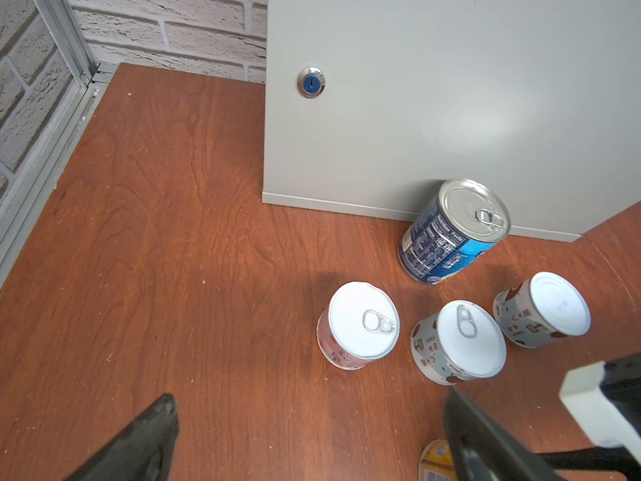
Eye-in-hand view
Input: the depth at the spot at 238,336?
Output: Approx. 29.9 cm
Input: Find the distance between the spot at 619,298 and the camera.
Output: Approx. 44.6 cm
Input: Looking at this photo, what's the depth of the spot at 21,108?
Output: Approx. 39.0 cm
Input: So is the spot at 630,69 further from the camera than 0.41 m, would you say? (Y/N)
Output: N
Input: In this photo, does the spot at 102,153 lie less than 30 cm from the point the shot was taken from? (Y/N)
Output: N
